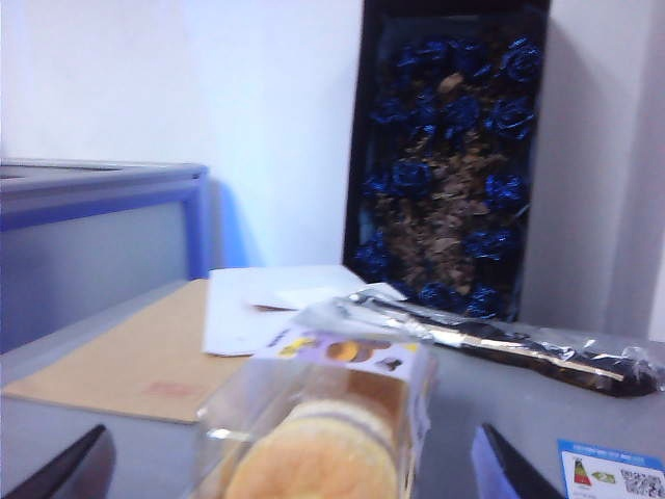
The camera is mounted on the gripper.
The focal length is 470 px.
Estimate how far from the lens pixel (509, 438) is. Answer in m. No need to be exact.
about 0.24 m
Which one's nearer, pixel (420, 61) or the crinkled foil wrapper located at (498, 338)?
the crinkled foil wrapper located at (498, 338)
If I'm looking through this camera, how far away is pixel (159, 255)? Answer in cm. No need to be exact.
about 69 cm
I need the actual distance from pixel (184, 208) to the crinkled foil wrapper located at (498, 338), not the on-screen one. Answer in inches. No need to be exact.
about 21 in
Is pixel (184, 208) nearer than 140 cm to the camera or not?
yes
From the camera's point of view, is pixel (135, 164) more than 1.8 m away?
no
